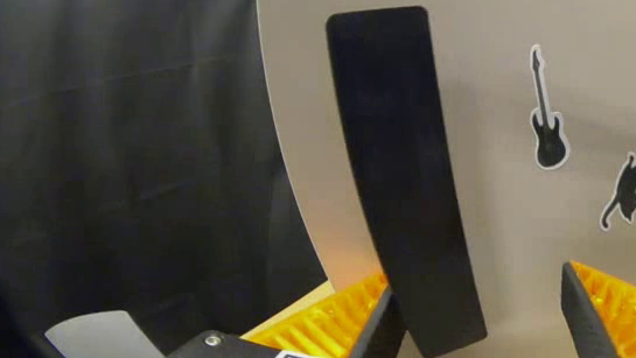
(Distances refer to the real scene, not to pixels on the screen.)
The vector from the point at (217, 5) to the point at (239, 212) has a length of 62 centimetres.
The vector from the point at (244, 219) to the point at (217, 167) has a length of 18 centimetres.
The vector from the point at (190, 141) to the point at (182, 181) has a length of 12 centimetres.
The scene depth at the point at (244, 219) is 106 centimetres.
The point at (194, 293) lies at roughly 102 centimetres from the camera.
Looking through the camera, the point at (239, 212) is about 105 centimetres away.
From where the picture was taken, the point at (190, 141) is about 97 centimetres away.
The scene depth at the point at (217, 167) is 101 centimetres.
